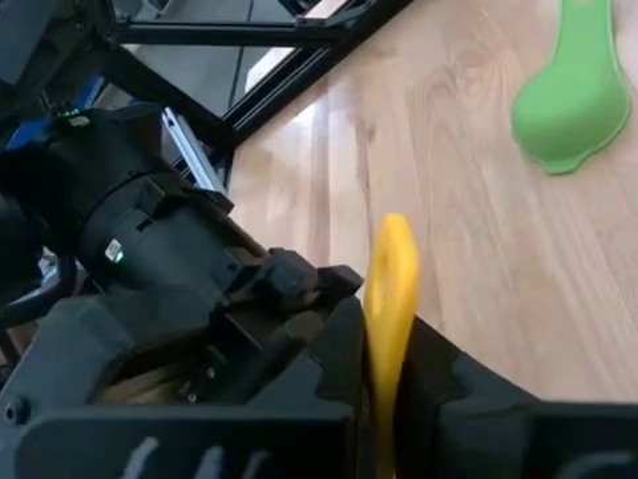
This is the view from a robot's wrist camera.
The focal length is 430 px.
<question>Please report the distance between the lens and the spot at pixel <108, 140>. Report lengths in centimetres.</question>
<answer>17.0 centimetres</answer>
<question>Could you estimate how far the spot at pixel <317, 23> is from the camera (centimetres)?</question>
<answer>47.5 centimetres</answer>
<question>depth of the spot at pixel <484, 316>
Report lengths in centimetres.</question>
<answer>24.3 centimetres</answer>
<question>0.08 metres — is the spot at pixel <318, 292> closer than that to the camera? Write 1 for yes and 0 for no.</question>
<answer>0</answer>
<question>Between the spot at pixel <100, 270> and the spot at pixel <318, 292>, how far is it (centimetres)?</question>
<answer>8.4 centimetres</answer>
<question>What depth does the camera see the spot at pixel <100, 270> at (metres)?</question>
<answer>0.157 metres</answer>
